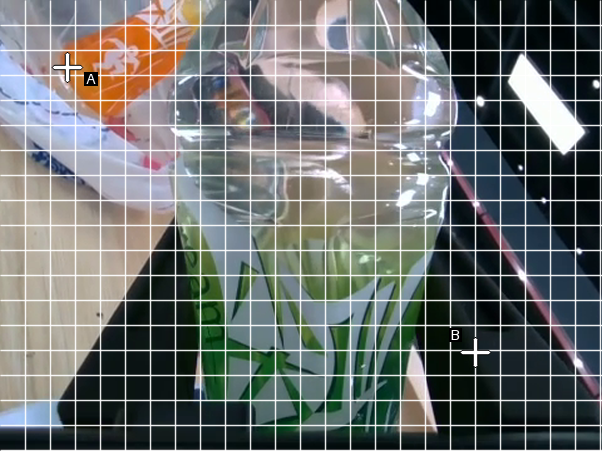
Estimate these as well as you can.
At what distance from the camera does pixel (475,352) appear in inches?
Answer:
3.0
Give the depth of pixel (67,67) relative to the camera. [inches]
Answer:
12.8
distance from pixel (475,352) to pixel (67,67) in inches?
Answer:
14.6
